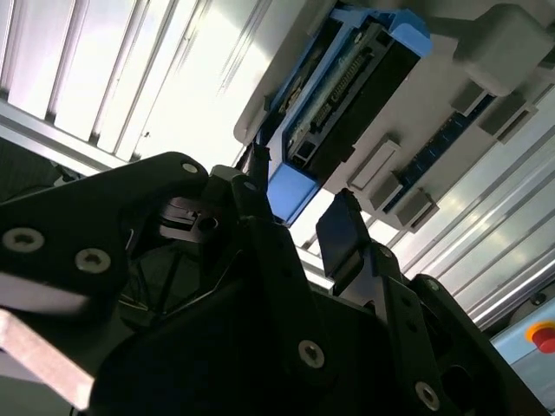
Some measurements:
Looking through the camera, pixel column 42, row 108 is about 30.5 cm away.
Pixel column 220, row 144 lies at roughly 32.3 cm from the camera.
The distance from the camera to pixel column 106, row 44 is 27.8 cm.
